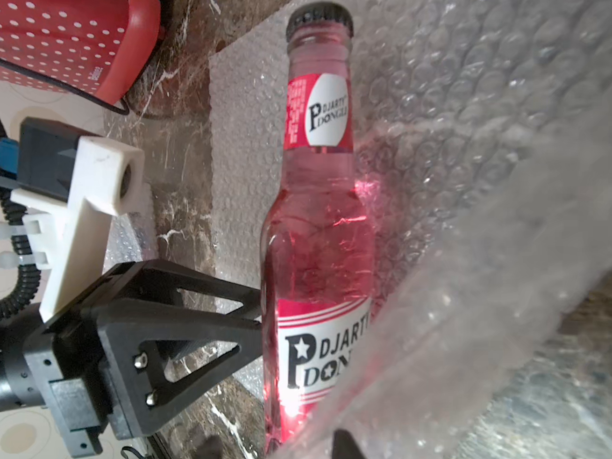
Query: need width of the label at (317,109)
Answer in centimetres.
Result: 2.4
